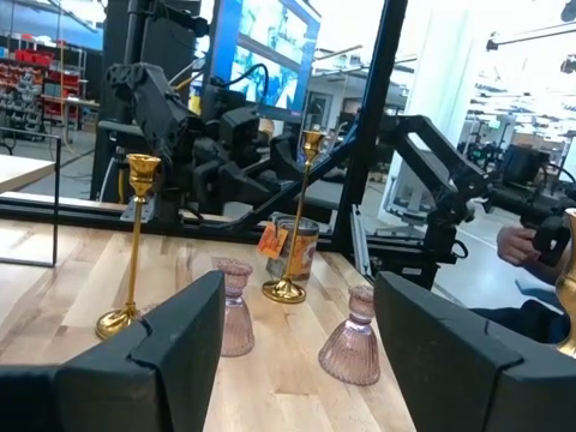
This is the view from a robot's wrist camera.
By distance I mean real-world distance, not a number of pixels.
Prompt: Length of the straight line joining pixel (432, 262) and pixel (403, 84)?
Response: 297.7 centimetres

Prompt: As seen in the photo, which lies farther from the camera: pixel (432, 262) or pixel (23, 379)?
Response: Pixel (432, 262)

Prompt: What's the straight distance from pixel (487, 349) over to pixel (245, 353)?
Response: 32.7 centimetres

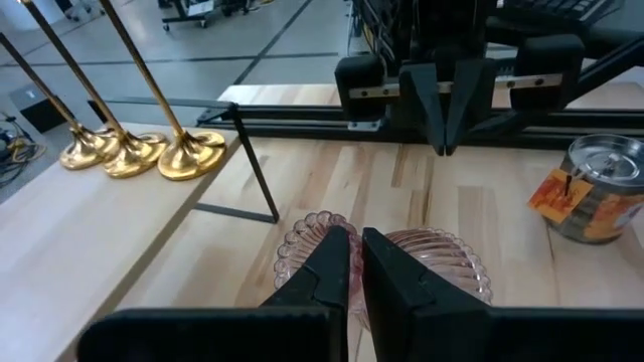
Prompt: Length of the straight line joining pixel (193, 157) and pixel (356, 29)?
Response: 310.7 centimetres

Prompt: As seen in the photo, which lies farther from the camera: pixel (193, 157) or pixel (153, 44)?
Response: Pixel (153, 44)

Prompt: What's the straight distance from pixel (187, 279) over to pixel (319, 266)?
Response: 37.4 centimetres

